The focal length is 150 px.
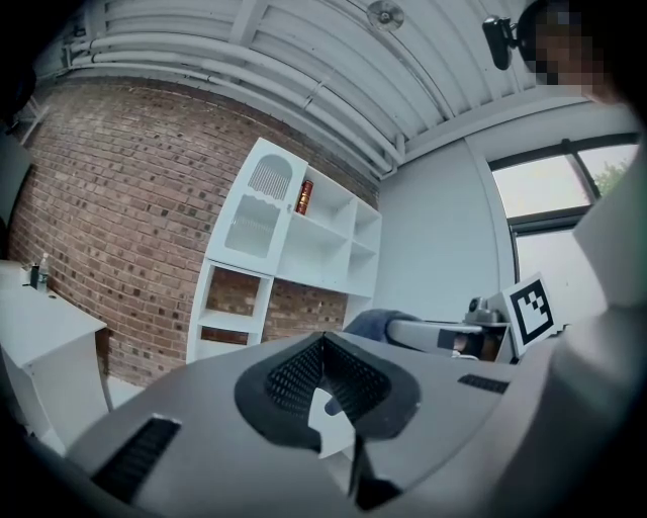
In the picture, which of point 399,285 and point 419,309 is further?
point 399,285

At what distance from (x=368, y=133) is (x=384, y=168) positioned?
43.2 cm

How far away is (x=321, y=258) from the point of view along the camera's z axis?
43.36 inches

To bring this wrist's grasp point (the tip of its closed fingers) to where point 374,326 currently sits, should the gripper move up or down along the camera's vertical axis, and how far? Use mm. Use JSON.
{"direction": "down", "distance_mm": 28}

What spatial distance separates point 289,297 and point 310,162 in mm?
1124

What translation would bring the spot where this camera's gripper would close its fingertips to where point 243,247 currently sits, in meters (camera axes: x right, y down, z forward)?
(-0.339, -0.095, 0.477)

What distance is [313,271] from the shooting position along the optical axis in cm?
105.9

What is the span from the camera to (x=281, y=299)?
97.4 cm

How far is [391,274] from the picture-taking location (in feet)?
4.277

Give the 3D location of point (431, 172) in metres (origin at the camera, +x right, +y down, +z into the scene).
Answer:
(1.054, -0.833, 1.197)

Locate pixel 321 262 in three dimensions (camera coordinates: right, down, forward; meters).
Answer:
(-0.010, 0.037, 1.095)

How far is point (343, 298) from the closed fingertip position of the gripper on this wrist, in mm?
1205

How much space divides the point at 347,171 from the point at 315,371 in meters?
1.678

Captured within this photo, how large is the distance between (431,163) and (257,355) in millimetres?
1888

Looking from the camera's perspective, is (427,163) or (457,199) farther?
(427,163)

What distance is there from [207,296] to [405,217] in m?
1.681

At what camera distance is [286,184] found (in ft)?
2.354

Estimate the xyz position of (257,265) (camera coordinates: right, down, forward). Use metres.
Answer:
(-0.276, 0.034, 0.608)

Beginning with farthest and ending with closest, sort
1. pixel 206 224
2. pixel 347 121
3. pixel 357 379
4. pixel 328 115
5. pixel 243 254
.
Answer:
pixel 347 121
pixel 328 115
pixel 206 224
pixel 243 254
pixel 357 379

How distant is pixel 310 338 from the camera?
9.7 cm

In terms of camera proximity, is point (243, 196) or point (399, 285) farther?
point (399, 285)

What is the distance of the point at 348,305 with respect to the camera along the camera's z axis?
1.181 m

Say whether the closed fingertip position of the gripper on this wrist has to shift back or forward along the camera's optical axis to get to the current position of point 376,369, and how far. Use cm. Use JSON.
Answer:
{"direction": "back", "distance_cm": 5.1}

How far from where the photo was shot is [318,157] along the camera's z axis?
125.1cm

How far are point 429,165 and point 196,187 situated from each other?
196.8 cm

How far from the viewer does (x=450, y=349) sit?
10.3cm

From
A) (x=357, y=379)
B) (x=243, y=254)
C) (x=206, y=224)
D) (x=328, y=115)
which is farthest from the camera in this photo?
(x=328, y=115)
